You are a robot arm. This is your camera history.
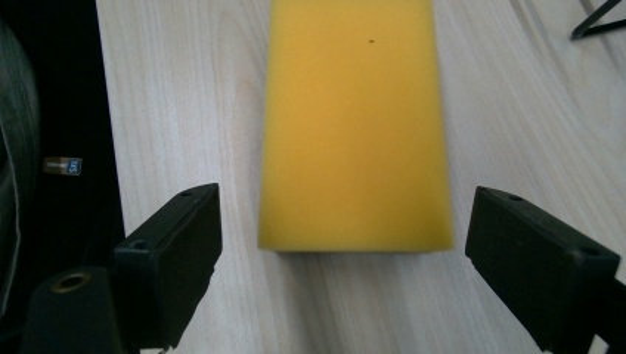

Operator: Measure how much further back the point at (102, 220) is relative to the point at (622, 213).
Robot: 99 millimetres
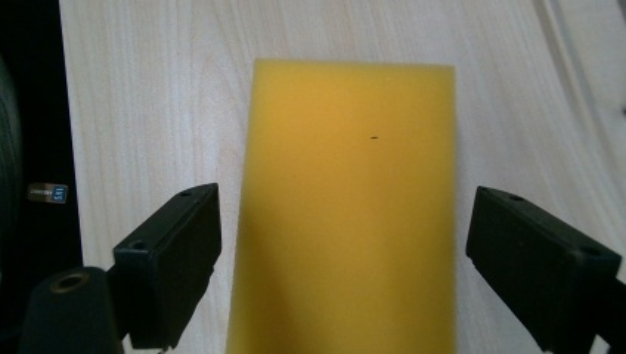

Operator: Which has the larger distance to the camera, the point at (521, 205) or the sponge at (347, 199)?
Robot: The sponge at (347, 199)
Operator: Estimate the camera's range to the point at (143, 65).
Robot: 151 millimetres
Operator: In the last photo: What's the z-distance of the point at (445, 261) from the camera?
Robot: 99 millimetres
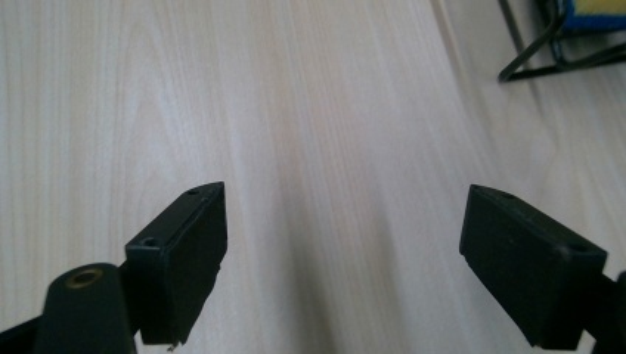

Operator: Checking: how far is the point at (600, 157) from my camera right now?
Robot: 148 millimetres
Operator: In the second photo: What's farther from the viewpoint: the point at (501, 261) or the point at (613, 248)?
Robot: The point at (613, 248)
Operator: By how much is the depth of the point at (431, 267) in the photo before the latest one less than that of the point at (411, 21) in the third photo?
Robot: 66 millimetres
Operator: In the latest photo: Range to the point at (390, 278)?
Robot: 136 millimetres
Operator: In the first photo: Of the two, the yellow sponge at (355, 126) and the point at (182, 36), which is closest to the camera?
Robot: The yellow sponge at (355, 126)
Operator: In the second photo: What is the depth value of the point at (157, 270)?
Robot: 63 millimetres
